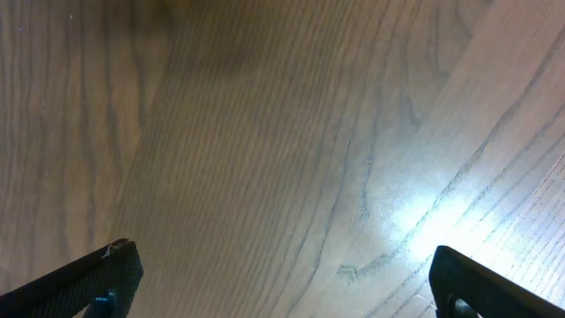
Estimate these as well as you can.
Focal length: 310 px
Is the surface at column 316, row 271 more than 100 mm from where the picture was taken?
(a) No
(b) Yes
b
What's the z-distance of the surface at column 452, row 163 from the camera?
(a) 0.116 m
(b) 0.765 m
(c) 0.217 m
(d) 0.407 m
c
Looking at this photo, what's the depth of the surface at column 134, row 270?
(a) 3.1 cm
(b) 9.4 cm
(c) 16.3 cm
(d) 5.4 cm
b
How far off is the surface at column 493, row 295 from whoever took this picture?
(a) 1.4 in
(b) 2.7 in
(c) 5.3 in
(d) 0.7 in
b
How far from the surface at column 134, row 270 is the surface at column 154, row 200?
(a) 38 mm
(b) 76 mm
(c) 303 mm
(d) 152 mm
d
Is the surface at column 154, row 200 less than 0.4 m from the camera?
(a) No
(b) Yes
b
